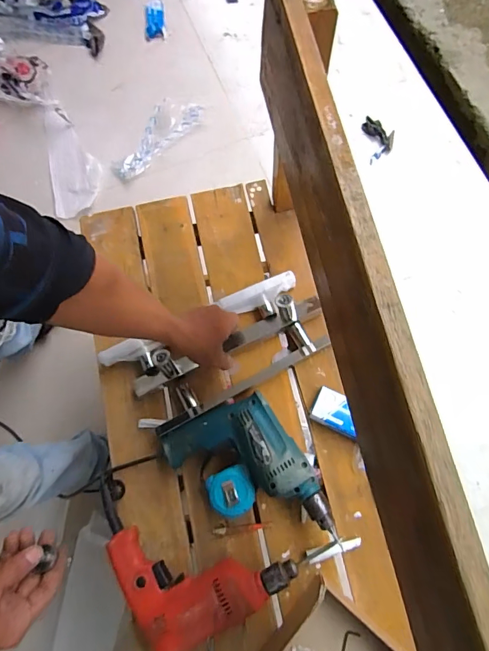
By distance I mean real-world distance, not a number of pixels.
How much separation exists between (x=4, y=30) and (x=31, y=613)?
1.675m

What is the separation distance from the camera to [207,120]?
128.1 centimetres

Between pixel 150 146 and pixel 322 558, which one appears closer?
pixel 322 558

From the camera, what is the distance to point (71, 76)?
1369 millimetres

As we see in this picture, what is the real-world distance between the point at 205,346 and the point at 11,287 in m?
0.301

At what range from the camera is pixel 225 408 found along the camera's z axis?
0.636 m

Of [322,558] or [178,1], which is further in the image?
[178,1]

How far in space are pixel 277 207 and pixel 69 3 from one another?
1214 mm

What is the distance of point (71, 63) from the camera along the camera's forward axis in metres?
1.376

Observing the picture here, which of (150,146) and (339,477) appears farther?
(150,146)

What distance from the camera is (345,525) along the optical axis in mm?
620

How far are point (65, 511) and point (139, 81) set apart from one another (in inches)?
49.49

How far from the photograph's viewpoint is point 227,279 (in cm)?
72.4

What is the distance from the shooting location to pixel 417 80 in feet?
4.307

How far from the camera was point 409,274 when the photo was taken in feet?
3.697

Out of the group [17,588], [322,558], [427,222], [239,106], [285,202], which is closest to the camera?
[17,588]

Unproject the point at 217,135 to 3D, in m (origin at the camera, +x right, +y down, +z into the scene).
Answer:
(-0.079, -0.585, 1.270)

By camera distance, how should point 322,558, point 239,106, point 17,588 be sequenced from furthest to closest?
point 239,106 > point 322,558 > point 17,588

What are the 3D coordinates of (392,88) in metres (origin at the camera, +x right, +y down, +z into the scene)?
(0.485, -0.774, 1.312)

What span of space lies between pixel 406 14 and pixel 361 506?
1713mm

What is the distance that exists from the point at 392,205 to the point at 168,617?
1092 mm

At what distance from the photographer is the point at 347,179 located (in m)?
0.339

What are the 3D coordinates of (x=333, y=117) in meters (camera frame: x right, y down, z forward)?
(0.078, -0.181, 0.353)
